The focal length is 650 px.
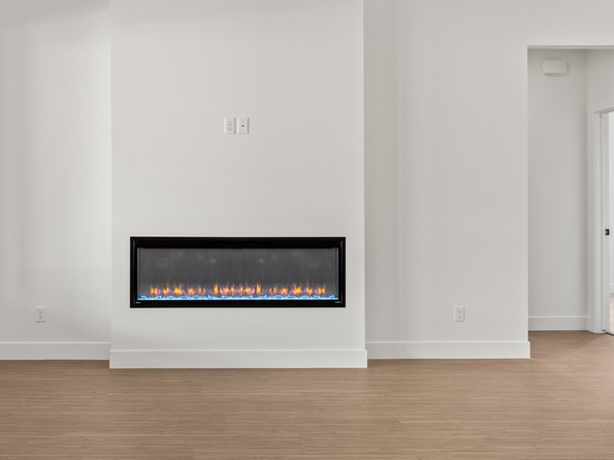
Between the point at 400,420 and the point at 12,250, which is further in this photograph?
the point at 12,250

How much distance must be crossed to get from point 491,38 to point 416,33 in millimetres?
539

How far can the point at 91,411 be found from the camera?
3.37 meters

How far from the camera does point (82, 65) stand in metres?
4.42

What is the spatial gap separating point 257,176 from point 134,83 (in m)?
1.04

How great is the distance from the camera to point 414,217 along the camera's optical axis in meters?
4.75

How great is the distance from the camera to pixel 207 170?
430 cm

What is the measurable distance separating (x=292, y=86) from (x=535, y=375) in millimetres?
2425

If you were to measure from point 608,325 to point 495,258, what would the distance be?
1693 mm

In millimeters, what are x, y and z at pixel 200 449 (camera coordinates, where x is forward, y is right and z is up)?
(2871, -470, -957)

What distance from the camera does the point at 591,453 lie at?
3.00 m

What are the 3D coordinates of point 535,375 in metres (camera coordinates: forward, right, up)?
(4.34, 1.42, -0.91)

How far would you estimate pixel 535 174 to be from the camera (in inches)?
225

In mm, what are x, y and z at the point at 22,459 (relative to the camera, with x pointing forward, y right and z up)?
(2685, -1200, -967)

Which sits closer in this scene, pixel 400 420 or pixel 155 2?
pixel 400 420

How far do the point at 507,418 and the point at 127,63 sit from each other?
309 centimetres

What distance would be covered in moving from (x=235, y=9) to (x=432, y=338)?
106 inches

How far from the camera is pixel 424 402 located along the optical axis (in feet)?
12.1

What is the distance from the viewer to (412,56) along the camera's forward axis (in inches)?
185

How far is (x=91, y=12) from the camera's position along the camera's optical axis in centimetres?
442

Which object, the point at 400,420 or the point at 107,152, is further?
the point at 107,152
